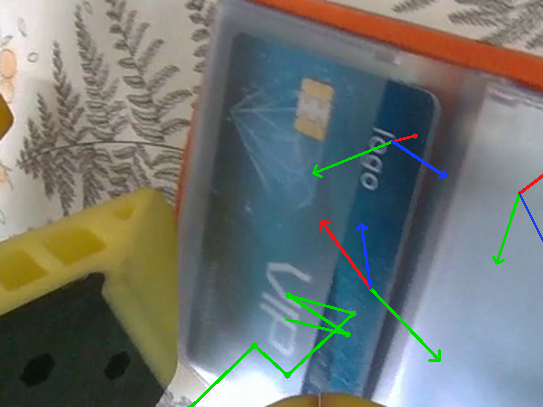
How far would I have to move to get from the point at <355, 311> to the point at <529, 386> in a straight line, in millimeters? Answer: About 37 mm.
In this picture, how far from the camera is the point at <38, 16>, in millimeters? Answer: The depth is 211 mm.
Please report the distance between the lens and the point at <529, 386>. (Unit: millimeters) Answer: 103 mm.
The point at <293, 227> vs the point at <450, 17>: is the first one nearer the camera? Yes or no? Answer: No.
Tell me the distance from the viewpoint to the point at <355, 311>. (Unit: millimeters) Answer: The camera is 125 mm from the point at <355, 311>.
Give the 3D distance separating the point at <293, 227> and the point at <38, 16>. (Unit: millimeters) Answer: My estimate is 134 mm.
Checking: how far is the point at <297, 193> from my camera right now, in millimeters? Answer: The camera is 131 mm from the point at <297, 193>.
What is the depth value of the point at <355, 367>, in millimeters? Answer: I'd say 128 mm.
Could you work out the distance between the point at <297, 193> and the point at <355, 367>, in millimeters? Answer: Roughly 39 mm in a straight line.
